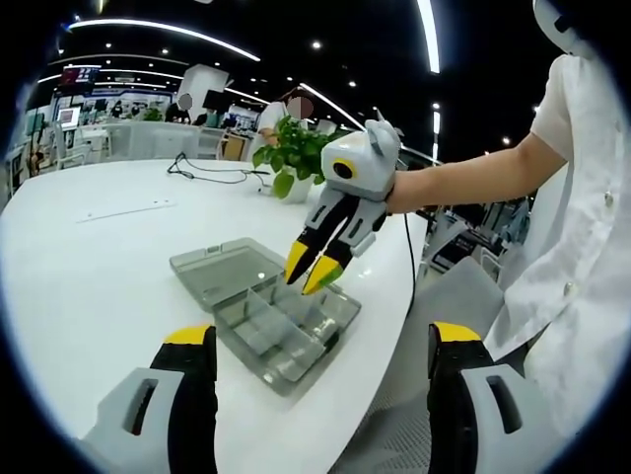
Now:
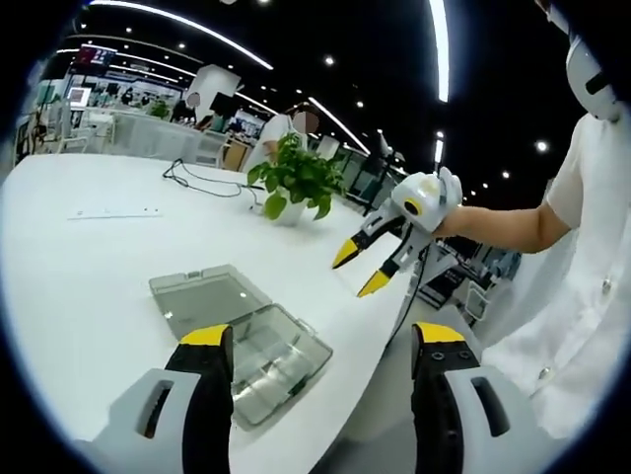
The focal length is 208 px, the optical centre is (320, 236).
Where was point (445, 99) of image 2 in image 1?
[437, 70]
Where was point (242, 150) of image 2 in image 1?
[240, 143]
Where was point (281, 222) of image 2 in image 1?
[291, 200]
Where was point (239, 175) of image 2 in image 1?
[242, 163]
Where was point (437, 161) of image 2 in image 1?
[436, 132]
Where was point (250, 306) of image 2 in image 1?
[274, 271]
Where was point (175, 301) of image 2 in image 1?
[197, 275]
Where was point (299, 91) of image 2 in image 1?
[289, 78]
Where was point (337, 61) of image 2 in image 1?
[325, 45]
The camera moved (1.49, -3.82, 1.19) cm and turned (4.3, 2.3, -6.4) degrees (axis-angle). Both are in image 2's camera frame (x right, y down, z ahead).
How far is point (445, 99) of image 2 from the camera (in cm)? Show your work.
Match in image 1: (437, 70)
Lens distortion: too large to triangulate
Depth by eye: about 198.3 cm
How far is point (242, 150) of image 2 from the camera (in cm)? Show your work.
Match in image 1: (240, 143)
Lens distortion: too large to triangulate
Depth by eye: about 420.7 cm
